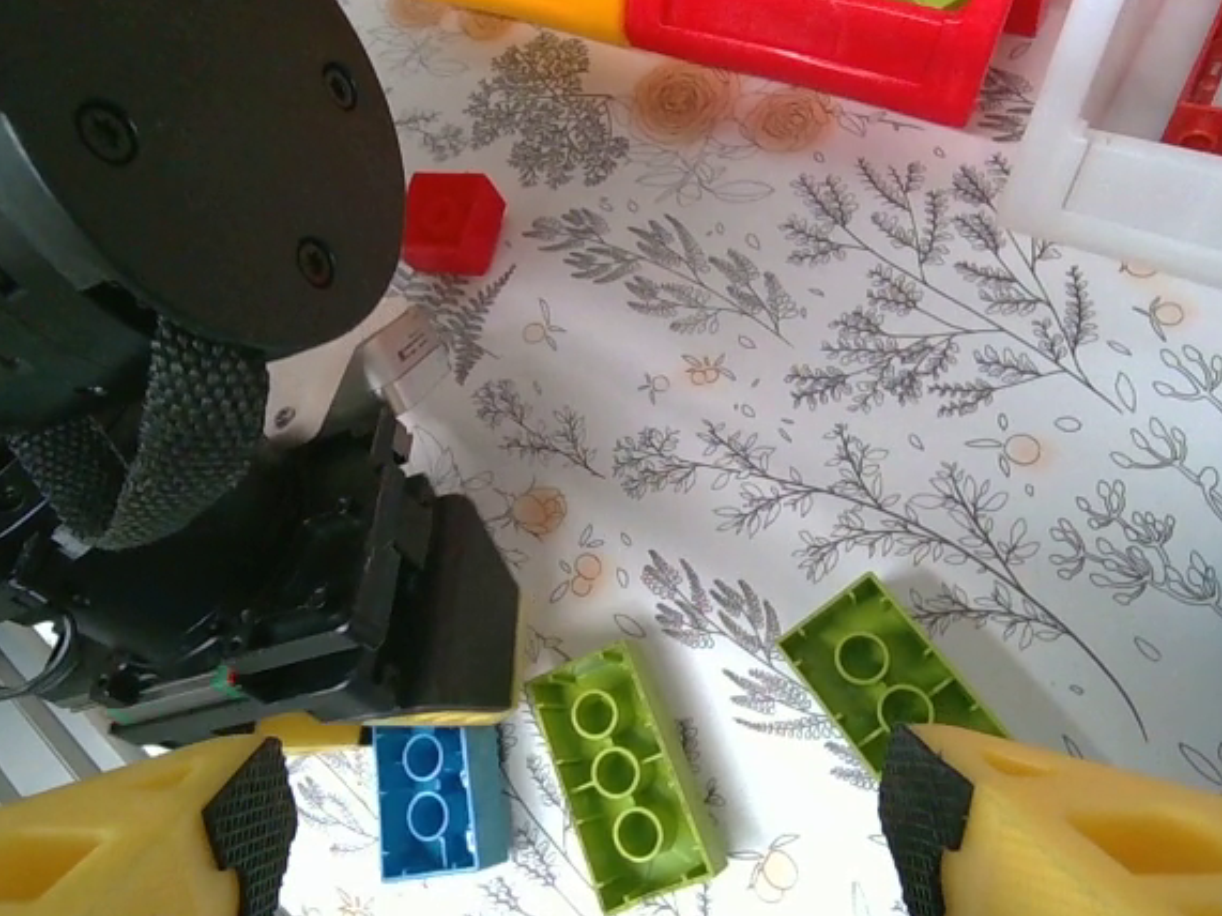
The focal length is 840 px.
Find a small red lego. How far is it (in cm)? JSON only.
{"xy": [452, 227], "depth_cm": 30.0}
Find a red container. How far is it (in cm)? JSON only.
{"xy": [705, 3], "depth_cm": 26.8}
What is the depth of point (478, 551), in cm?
21.8
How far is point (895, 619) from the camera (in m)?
0.212
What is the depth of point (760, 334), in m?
0.269
